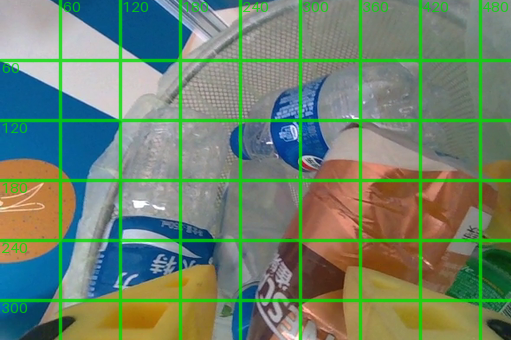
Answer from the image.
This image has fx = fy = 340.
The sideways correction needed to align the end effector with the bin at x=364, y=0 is 41 millimeters to the right.
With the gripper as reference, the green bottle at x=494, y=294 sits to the right.
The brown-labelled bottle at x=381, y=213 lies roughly 34 millimeters from the fingertips.
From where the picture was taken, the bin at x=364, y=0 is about 164 millimeters away.
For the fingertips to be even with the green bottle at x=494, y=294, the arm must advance 50 millimeters.
